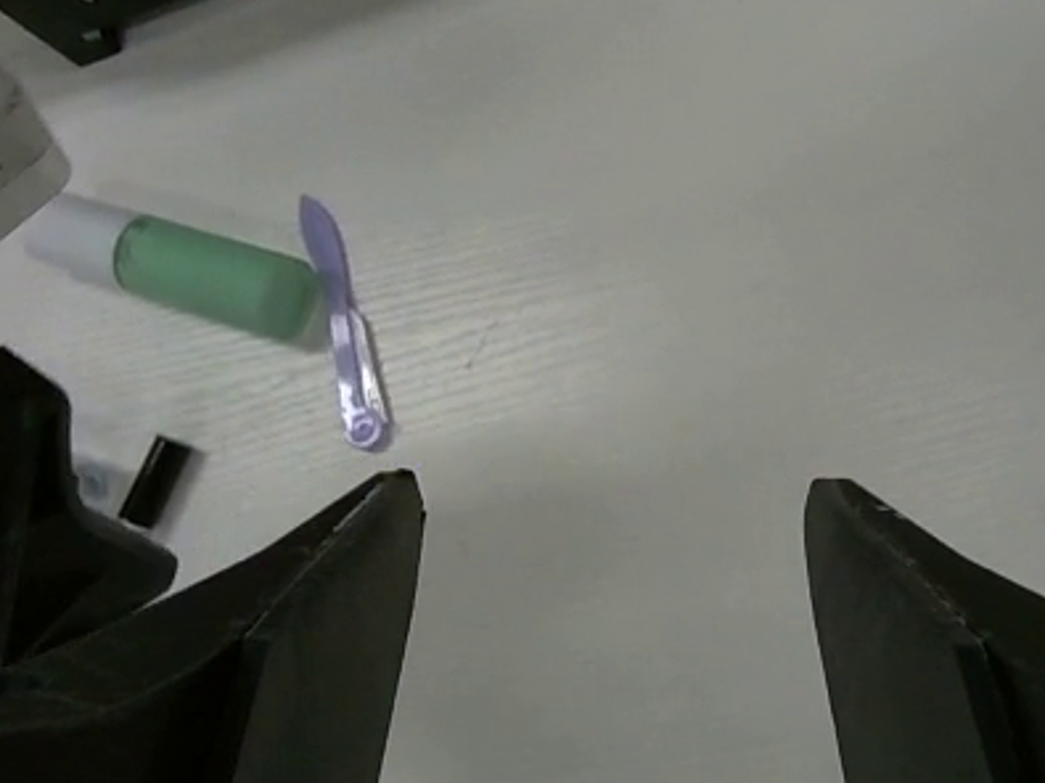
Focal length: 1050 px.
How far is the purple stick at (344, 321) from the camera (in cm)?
41.7
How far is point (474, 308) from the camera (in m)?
0.391
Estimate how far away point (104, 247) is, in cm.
39.1
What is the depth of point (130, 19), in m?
0.445
